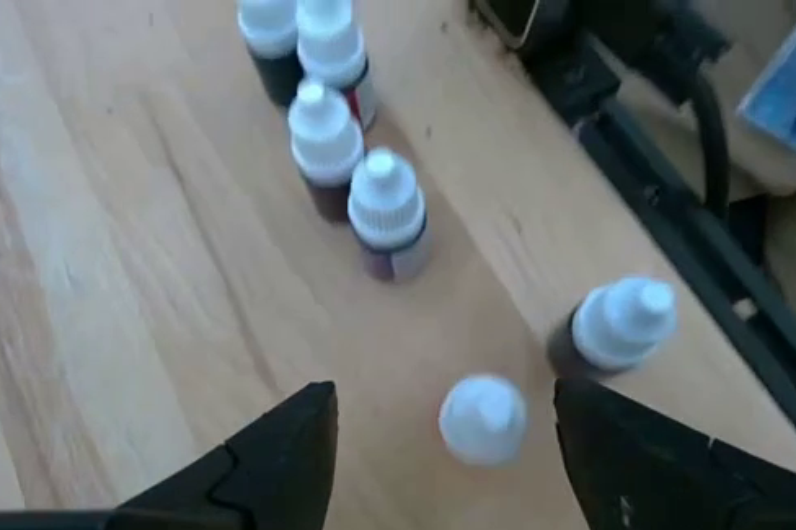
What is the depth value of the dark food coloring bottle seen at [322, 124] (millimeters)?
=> It's about 116 mm away.
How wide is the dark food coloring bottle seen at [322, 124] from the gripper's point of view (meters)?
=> The dark food coloring bottle seen at [322, 124]: about 0.016 m.
